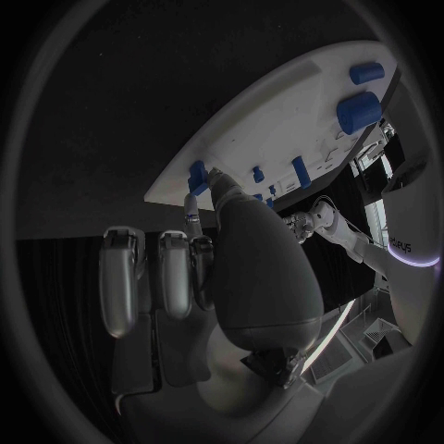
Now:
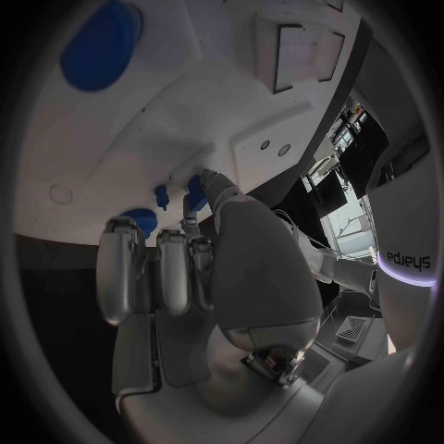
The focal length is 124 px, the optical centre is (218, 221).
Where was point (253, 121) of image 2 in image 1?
[315, 162]
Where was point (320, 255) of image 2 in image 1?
[354, 237]
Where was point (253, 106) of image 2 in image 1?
[316, 159]
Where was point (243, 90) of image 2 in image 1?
[314, 156]
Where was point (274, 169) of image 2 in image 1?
[322, 173]
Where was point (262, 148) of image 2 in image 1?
[317, 169]
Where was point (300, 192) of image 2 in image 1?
[347, 177]
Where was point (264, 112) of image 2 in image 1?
[320, 159]
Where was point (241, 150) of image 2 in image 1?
[308, 172]
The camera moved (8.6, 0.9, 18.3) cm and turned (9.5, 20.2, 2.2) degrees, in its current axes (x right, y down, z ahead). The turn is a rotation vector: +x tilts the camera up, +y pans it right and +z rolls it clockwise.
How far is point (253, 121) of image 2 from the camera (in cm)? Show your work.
Same point in image 1: (315, 162)
Lens distortion: too large to triangulate
Depth: about 10.3 cm
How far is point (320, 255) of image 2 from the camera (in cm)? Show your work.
Same point in image 1: (354, 237)
Lens distortion: too large to triangulate
Depth: about 39.6 cm
